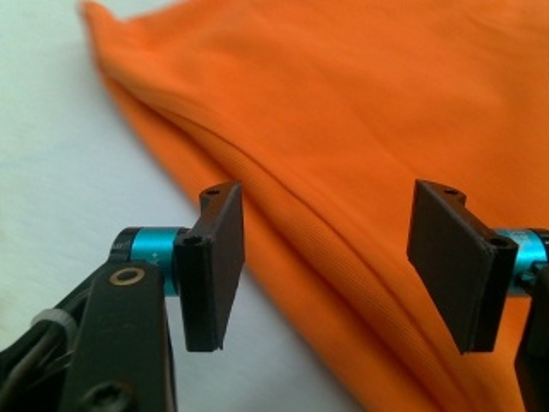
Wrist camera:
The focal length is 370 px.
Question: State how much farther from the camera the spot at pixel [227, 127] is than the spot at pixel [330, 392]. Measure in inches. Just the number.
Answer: 1.7

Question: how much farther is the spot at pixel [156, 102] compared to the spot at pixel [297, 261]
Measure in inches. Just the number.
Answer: 1.6

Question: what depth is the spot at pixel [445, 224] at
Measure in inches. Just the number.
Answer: 3.3

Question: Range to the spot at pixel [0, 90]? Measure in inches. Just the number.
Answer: 7.0

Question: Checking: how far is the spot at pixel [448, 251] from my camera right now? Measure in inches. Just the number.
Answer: 3.3

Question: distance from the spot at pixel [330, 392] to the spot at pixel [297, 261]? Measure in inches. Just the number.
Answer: 1.6

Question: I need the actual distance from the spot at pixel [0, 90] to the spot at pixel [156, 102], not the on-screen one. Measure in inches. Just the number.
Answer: 3.1

